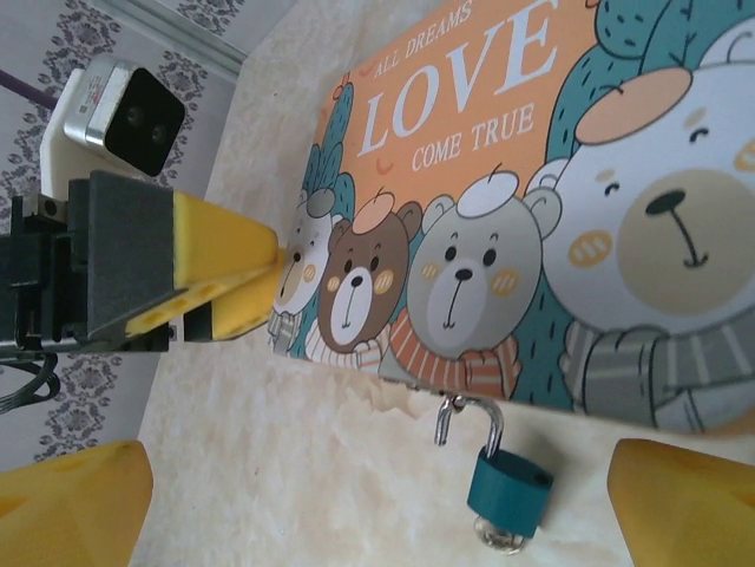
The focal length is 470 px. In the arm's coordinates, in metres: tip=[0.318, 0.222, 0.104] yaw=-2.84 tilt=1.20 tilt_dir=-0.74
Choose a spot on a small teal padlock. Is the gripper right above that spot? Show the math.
Small teal padlock: pixel (510, 493)
Where the gripper would land: (452, 470)
Error right in the picture ≈ -0.023 m (as if seen from straight overhead; perspective puts the point's pixel right of the landing spot)
Error up in the picture ≈ -0.001 m
Picture right, in the arm's axes = (cos(yaw), sin(yaw)) = (cos(-2.84), sin(-2.84)) = (-0.955, -0.297)
Picture up, in the arm's axes = (-sin(yaw), cos(yaw)) = (0.297, -0.955)
Move = error right * picture right + error up * picture up = -0.023 * (-0.955, -0.297) + (-0.001) * (0.297, -0.955) = (0.022, 0.008) m
Target = tip + move = (0.318, 0.222) + (0.022, 0.008) = (0.340, 0.230) m
Length of the move = sqrt(0.022^2 + 0.008^2) = 0.023 m
Lined up (within 0.02 m)? 0.023 >= 0.02, so no
